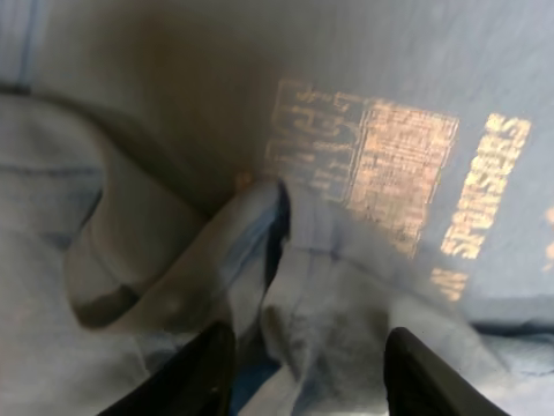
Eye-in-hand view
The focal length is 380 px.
| viewer distance to the spot at column 420, row 380 | 0.066 meters |
| distance from camera to the T-shirt at pixel column 335, row 288 | 0.101 meters |
| 3D dist the spot at column 151, row 314 to the T-shirt at pixel column 335, row 288 | 0.048 meters |
| the spot at column 247, row 199 range from camera | 0.102 meters |
